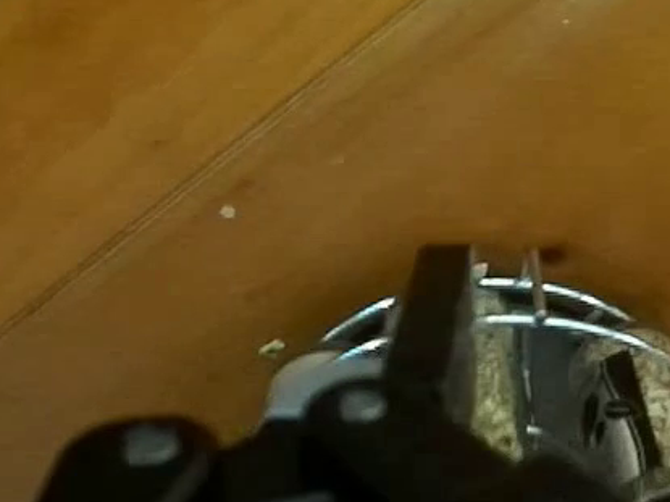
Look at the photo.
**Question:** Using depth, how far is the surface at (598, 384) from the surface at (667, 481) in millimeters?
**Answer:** 44

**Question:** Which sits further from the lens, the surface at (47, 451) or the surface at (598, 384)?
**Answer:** surface at (47, 451)

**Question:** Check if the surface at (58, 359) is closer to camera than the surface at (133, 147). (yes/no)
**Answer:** no

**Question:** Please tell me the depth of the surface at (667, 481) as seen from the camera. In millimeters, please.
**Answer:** 350

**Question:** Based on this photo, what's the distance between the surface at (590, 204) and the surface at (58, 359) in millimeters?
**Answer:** 195

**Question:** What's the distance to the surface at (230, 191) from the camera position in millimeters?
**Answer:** 396

